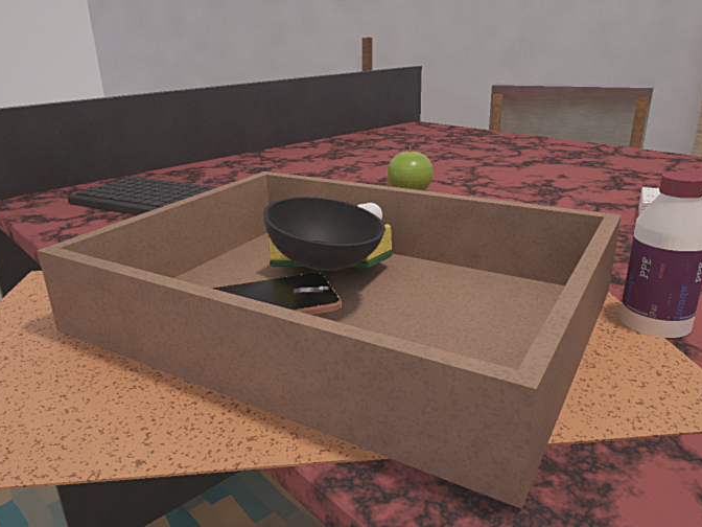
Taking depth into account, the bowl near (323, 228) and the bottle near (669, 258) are 11.2 inches apart.
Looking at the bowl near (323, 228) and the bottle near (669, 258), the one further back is the bowl.
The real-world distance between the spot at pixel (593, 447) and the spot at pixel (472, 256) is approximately 10.5 inches.
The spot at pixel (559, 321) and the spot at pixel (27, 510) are 55.9 inches apart.
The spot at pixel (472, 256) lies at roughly 23.1 inches from the camera.
